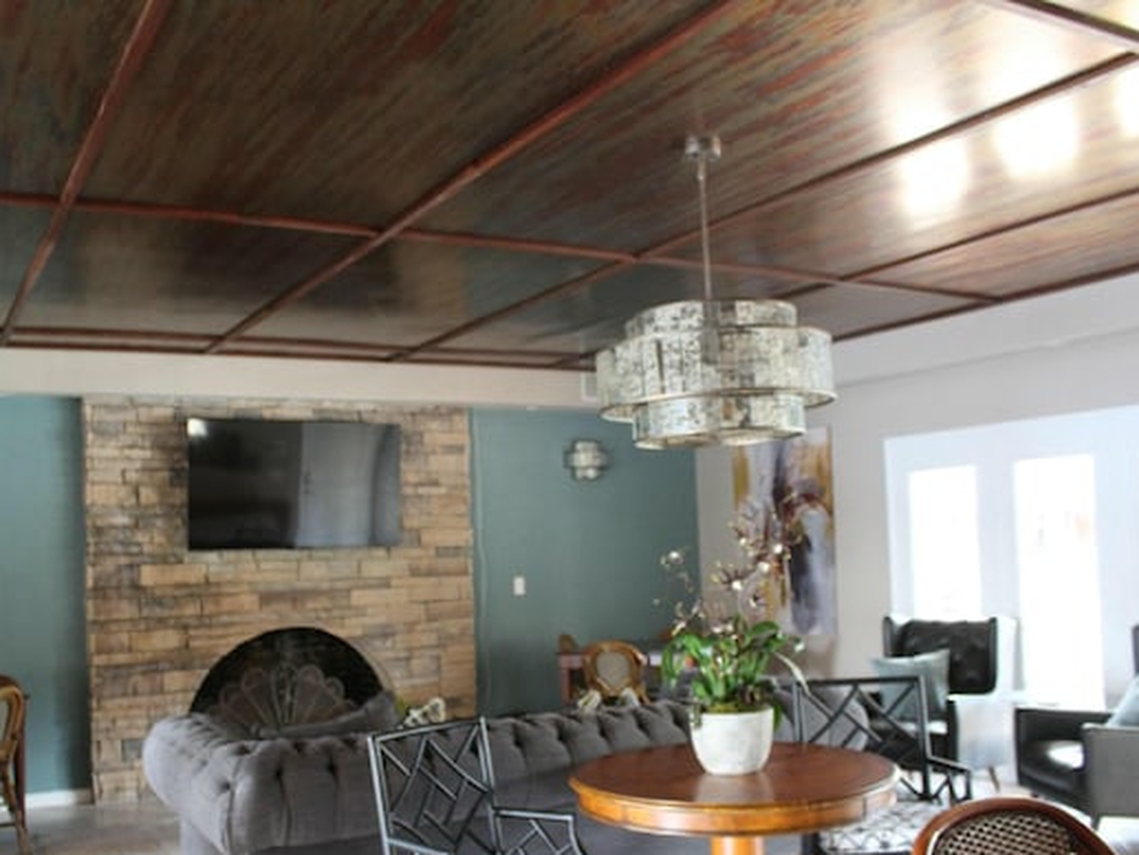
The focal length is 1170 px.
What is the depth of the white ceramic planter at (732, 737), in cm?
342.2
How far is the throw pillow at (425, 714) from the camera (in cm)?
477.0
